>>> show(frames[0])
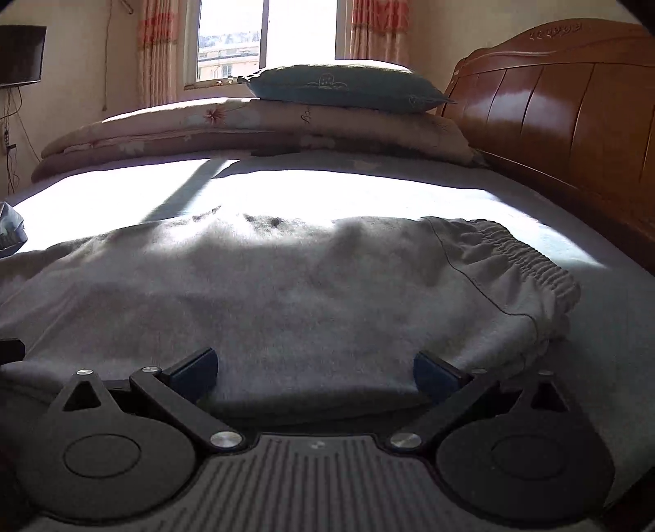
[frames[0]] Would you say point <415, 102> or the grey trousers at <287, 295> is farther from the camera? Probably point <415, 102>.
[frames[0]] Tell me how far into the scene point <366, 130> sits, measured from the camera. Approximately 91.2cm.
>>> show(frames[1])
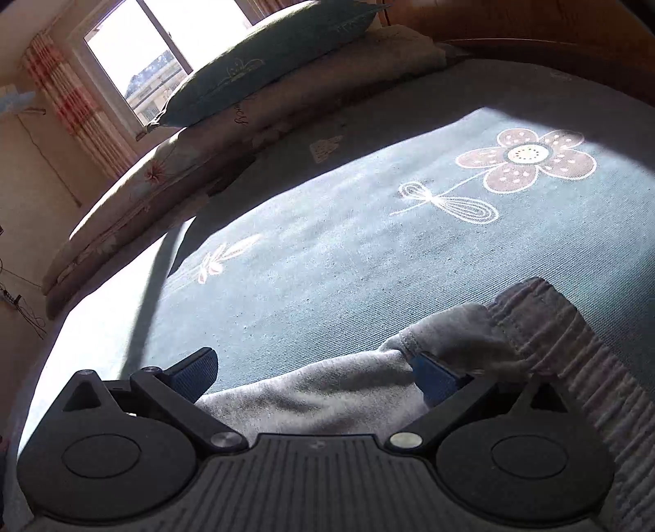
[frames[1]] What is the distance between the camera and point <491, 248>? Maybe 19.3cm.
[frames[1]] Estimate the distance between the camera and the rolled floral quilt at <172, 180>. Approximately 82.1cm.
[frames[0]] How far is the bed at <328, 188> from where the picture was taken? Around 49.4cm.
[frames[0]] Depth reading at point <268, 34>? It's about 199.3cm away.
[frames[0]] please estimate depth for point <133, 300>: Roughly 20.3cm.
